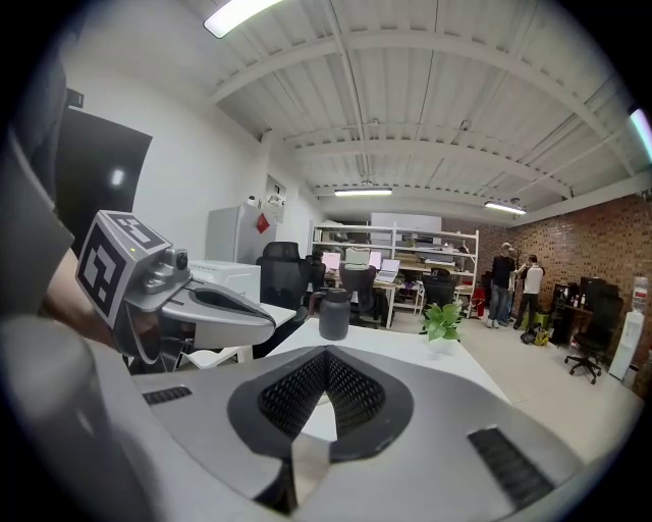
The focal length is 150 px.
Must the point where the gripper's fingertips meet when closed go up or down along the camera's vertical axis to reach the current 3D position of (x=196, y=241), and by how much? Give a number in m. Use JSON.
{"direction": "up", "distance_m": 0.278}

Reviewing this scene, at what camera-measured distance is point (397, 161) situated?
2348 mm

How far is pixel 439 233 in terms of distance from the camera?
293.6 centimetres

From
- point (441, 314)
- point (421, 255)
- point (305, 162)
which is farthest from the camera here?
point (421, 255)

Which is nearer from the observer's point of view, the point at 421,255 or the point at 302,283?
the point at 302,283

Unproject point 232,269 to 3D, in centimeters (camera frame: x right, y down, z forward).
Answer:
(-47.1, 2.9, 70.0)

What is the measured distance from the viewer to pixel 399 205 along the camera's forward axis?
3594mm

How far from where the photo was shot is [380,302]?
215.3cm

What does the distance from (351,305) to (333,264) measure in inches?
47.56

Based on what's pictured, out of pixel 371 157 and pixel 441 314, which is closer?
pixel 441 314

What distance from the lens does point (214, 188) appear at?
1.35m

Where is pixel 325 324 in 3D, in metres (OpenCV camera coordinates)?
(-0.007, 0.261, 0.635)

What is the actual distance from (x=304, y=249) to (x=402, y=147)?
2.74m

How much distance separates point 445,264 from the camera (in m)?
2.80

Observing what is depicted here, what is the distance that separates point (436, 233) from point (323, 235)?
2.64m

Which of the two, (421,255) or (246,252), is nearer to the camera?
(246,252)

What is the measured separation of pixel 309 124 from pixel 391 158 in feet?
4.96

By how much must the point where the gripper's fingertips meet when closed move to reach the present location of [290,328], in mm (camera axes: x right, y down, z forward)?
(-210, 336, 765)

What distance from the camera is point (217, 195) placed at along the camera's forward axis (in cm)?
139.8

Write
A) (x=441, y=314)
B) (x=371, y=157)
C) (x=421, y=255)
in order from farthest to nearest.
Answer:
(x=421, y=255)
(x=371, y=157)
(x=441, y=314)

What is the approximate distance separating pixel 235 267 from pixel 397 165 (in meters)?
3.13

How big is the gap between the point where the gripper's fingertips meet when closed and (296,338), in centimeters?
59.5

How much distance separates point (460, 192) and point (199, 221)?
15.936 ft

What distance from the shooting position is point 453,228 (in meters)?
3.75

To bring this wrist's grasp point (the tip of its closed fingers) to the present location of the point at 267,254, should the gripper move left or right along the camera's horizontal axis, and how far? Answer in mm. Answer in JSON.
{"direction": "left", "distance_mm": 524}

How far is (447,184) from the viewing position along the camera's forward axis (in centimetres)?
263.4

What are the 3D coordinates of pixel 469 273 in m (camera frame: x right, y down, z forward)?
(3.136, 0.218, 2.687)
